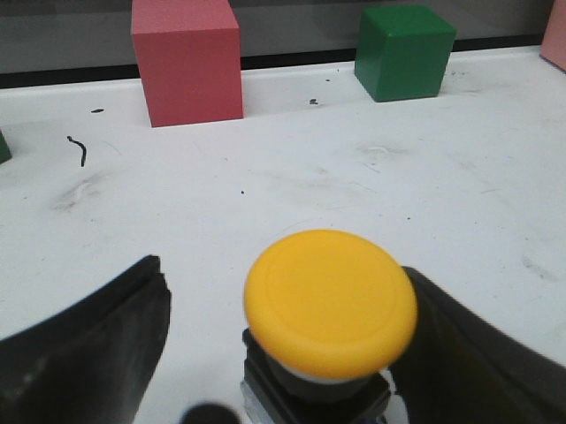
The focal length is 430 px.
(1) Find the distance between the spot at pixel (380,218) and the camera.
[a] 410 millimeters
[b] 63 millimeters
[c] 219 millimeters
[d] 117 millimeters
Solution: [c]
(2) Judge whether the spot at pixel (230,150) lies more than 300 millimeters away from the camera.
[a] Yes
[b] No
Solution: [b]
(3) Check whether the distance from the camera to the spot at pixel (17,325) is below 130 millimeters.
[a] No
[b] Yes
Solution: [a]
